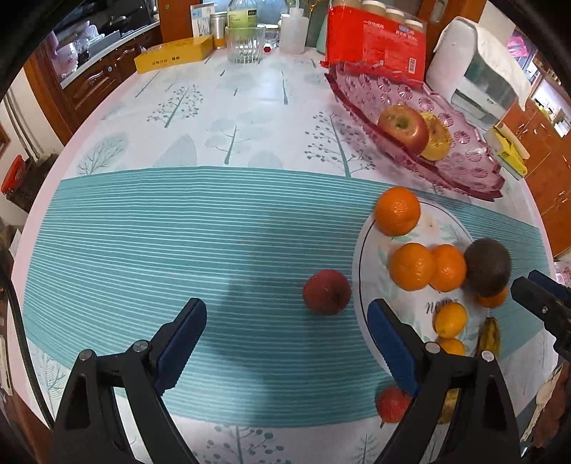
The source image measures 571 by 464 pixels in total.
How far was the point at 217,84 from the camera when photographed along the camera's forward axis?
0.930ft

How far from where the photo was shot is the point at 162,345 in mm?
69

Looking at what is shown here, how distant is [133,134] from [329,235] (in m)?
0.291

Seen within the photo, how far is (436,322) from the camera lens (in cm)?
15.2

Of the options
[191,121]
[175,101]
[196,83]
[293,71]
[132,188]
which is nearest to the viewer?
[132,188]

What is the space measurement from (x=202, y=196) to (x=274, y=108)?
0.166m

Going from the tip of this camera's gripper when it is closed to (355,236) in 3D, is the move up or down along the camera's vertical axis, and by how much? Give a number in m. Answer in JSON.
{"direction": "up", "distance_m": 0.040}

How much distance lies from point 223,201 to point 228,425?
18.9 cm

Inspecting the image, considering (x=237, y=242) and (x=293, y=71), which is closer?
(x=237, y=242)

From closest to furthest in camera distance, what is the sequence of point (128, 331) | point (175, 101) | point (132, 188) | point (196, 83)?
point (128, 331)
point (132, 188)
point (175, 101)
point (196, 83)

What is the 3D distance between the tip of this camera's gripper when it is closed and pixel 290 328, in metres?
0.037

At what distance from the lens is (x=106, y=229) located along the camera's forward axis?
0.168 m

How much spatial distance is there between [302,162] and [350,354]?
0.187 m

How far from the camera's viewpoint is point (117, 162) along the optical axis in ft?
0.666

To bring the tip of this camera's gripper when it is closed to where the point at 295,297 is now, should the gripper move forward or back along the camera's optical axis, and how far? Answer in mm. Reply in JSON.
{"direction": "forward", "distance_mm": 33}

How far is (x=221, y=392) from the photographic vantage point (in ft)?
0.420

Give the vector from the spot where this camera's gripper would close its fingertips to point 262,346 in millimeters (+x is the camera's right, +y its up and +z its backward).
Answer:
(-15, -41, -15)

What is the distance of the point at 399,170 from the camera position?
0.233 m

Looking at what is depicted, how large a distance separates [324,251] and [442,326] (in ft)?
0.419

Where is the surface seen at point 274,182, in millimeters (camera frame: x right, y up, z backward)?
(-9, 57, -205)

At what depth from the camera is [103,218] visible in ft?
0.565

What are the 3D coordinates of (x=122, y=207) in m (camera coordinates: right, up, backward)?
(-0.166, 0.036, -0.180)

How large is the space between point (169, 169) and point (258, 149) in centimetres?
9.9

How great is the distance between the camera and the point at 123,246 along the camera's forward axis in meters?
0.164

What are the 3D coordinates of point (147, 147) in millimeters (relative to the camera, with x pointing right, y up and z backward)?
(-169, 117, -214)

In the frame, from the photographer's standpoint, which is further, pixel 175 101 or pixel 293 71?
pixel 293 71

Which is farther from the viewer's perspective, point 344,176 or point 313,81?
point 313,81
